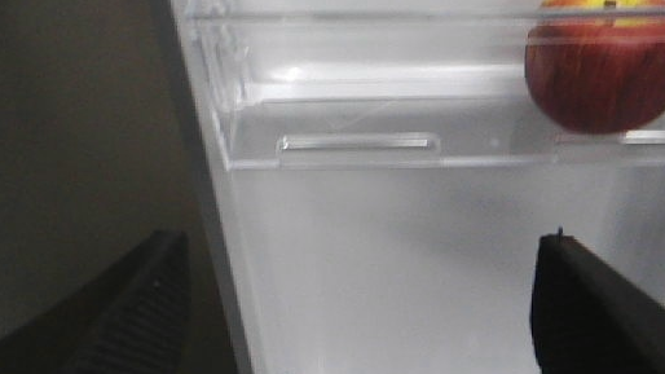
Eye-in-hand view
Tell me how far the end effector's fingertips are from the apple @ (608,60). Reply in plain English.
From the fingertips, the distance to the apple @ (608,60) comes to 20.6 centimetres.
